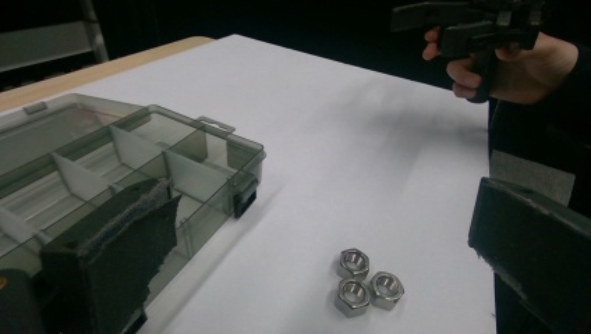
Q: Ignore everything else; how wide is the steel nut at x=353, y=260? [cm] Format: JSON
A: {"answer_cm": 2.2}
Q: Please tell me the depth of the steel nut at x=353, y=260 as seen from the camera. [cm] Format: JSON
A: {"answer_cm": 22.4}
